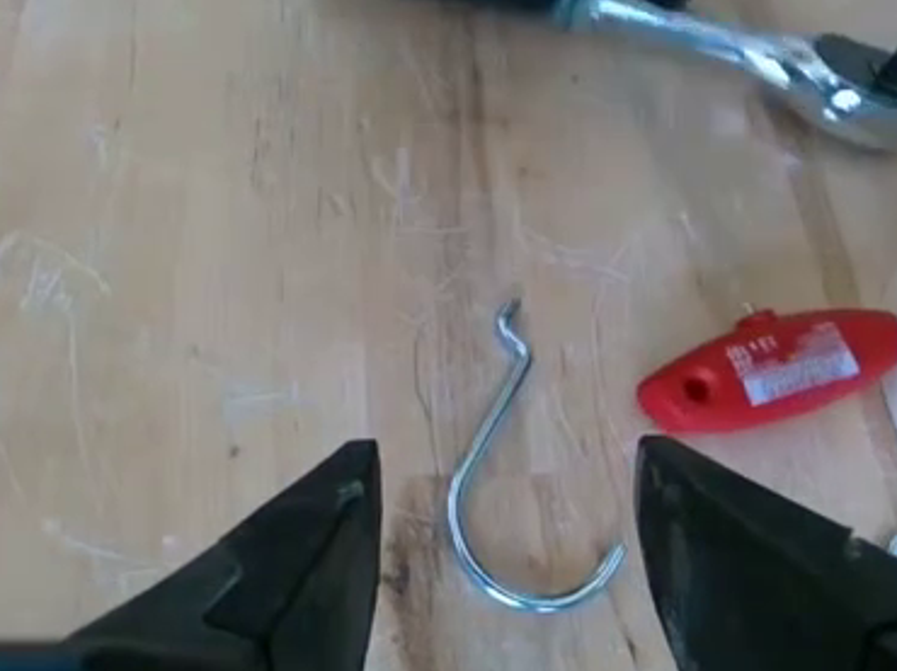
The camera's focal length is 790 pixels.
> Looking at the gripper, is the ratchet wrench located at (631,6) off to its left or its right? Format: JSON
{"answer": "right"}
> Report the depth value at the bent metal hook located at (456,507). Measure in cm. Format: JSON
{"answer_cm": 17.3}
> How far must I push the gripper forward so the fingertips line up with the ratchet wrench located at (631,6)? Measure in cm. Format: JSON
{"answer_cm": 16.4}
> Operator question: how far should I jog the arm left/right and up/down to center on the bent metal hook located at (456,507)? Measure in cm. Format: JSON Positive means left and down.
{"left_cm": 0.5, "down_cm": 3.8}
